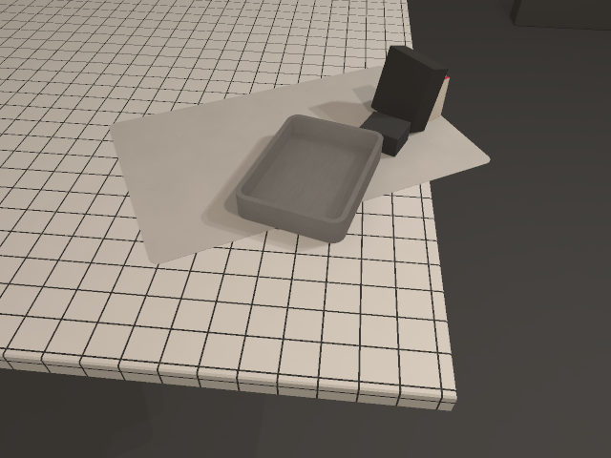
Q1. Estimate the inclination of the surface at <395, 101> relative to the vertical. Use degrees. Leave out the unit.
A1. 15

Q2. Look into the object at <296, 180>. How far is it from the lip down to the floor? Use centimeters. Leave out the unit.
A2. 2.9

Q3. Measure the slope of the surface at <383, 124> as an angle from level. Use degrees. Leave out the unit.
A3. 0

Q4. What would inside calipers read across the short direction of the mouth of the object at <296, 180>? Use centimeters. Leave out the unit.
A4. 13.3

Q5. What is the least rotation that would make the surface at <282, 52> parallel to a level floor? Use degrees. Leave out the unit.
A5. 0

